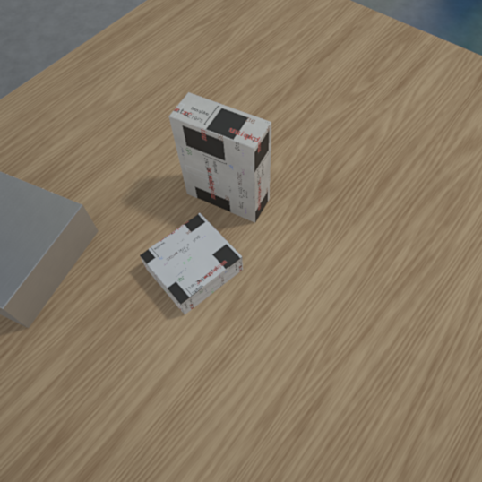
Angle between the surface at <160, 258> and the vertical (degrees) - 90 degrees
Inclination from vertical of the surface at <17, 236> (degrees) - 90 degrees
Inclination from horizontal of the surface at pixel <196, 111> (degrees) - 0 degrees
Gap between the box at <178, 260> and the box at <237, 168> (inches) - 1.5 in
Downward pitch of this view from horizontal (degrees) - 60 degrees
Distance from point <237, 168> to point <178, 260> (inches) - 5.1 in
